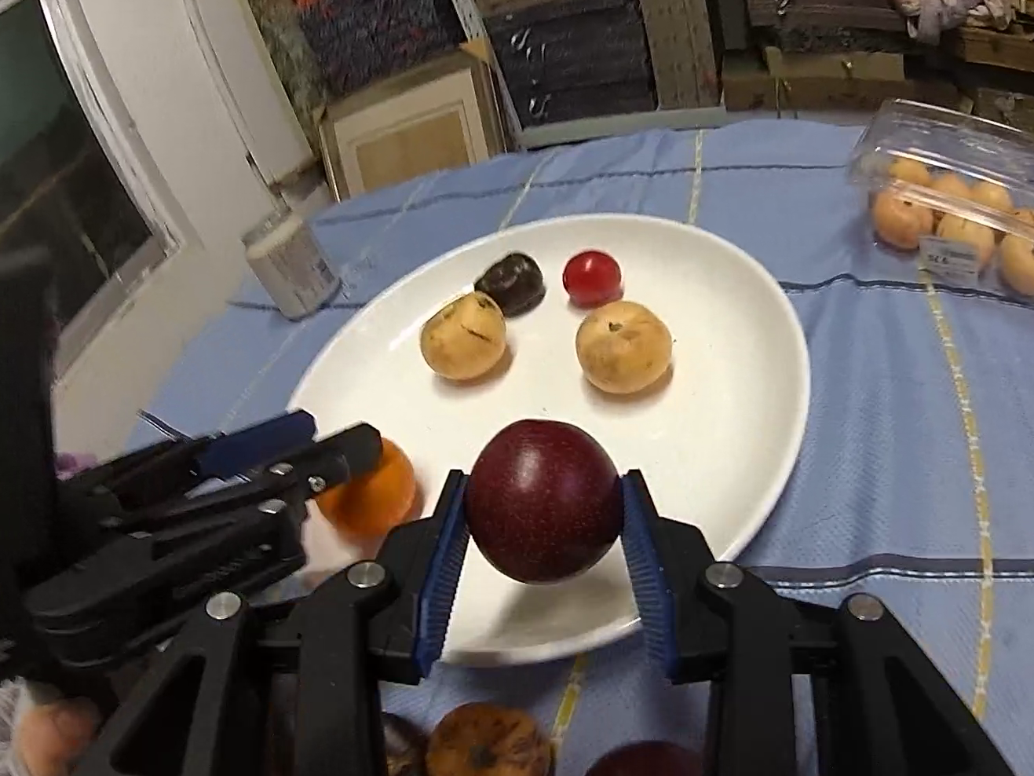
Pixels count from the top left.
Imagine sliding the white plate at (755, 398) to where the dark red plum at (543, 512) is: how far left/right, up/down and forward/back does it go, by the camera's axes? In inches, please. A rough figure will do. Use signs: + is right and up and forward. -3, -1, -3
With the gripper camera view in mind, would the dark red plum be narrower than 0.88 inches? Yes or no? No
